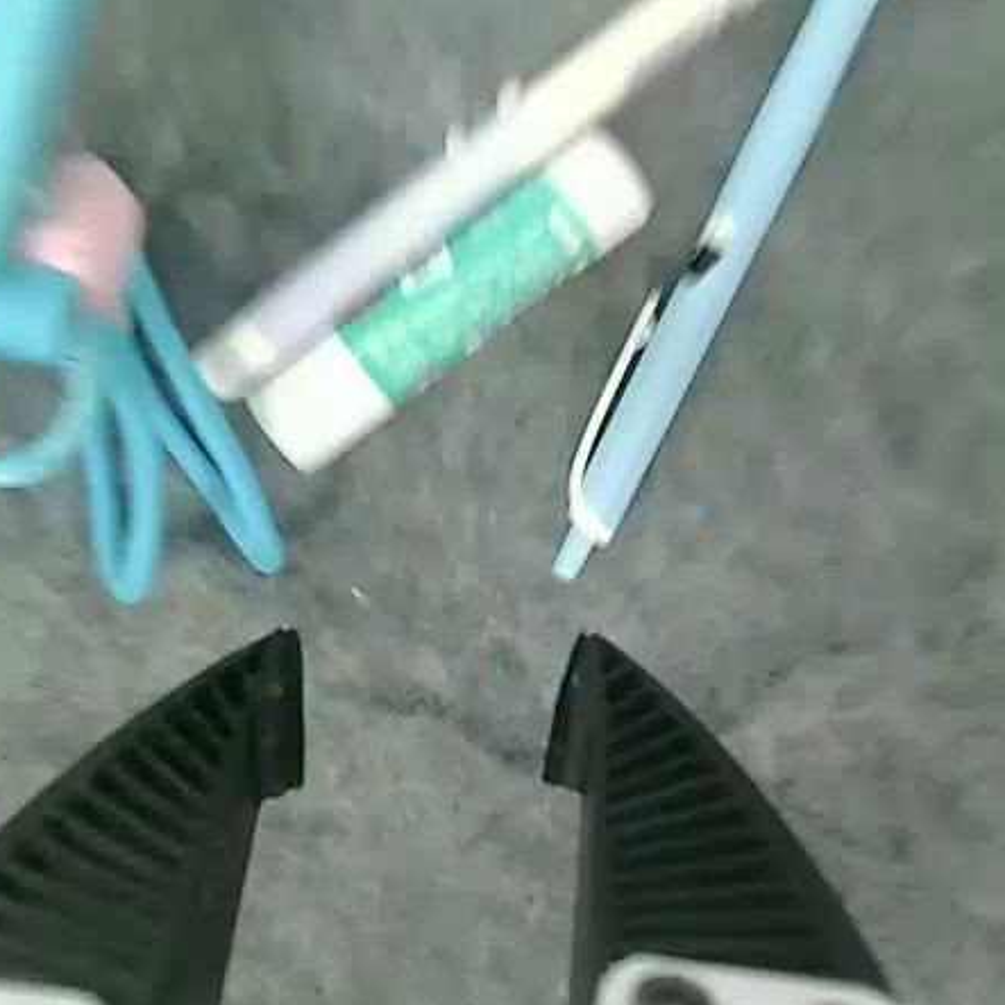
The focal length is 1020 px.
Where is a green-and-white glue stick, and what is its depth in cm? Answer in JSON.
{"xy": [588, 200], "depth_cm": 18.9}
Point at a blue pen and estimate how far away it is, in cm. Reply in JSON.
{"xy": [665, 348], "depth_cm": 20.2}
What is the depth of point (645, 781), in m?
0.104
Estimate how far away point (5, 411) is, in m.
0.206
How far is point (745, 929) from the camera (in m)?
0.084
